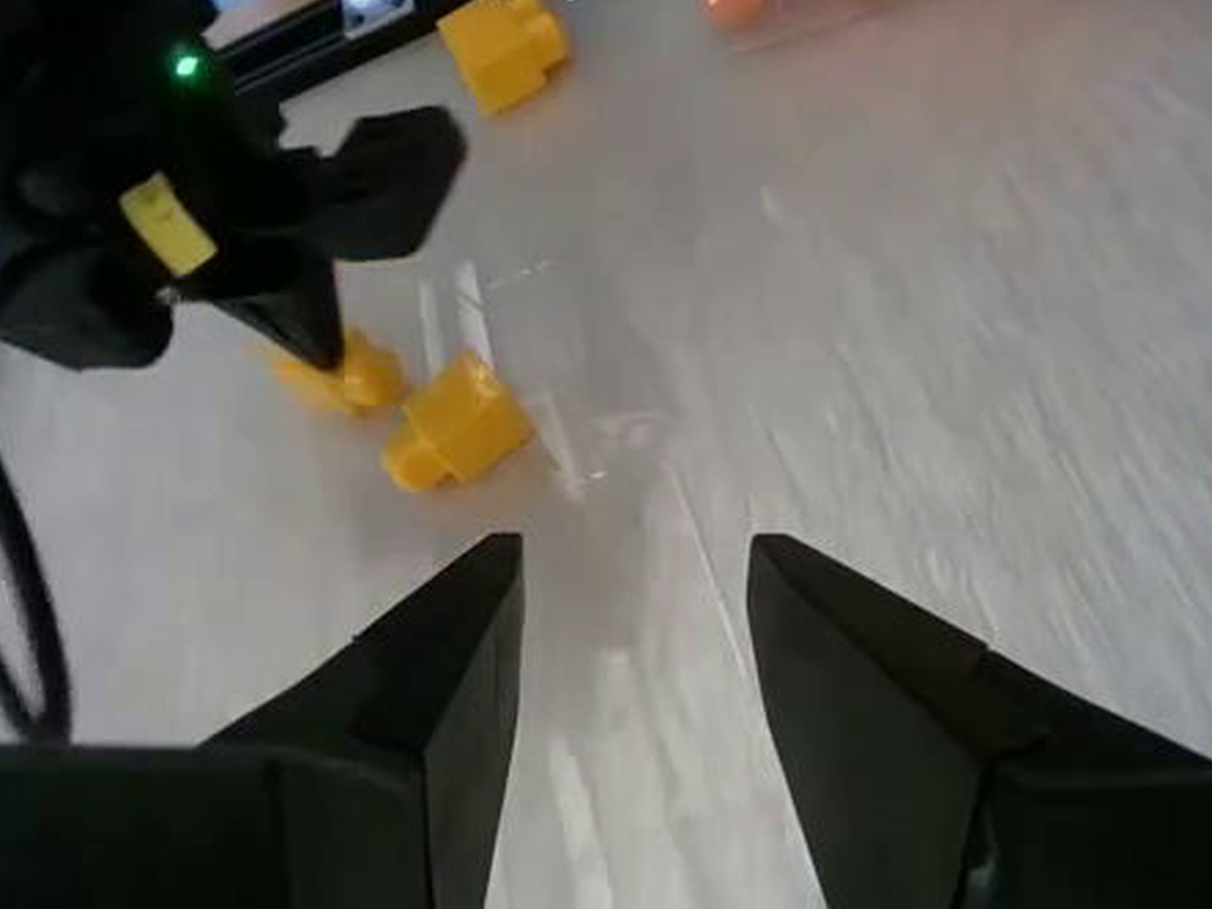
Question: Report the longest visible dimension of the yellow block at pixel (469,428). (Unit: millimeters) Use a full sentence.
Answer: Based on the photo, the length of the yellow block at pixel (469,428) is estimated at 57 mm.

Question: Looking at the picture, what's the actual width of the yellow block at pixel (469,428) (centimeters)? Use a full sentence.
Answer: A gripper closing on the yellow block at pixel (469,428) needs an opening of about 4.0 cm.

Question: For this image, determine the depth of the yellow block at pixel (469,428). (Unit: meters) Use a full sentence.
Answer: The range from the camera to the yellow block at pixel (469,428) is 0.342 m.

